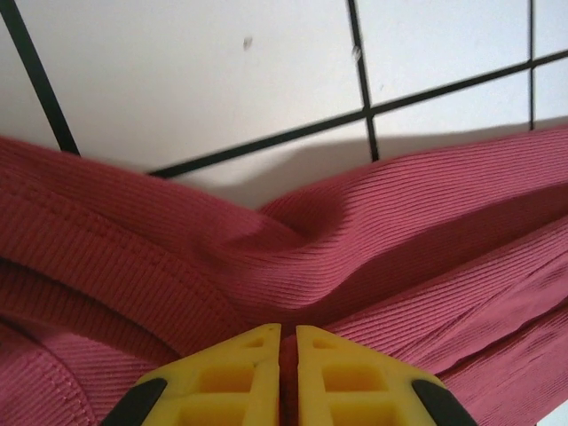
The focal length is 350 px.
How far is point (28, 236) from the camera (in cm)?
8.0
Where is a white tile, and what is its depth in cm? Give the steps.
Position in the image: (158, 82)
Endpoints: (52, 84), (357, 84)
Size in the image = 357 - 52 = 305 px
Actual size ≈ 9.6 cm
Distance from the camera = focal length * actual size / size in the image = 350 * 9.6 / 305 = 11.0 cm
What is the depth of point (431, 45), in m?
0.140
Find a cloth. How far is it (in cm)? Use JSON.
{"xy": [429, 256], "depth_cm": 14.5}
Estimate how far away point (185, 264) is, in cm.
9.6
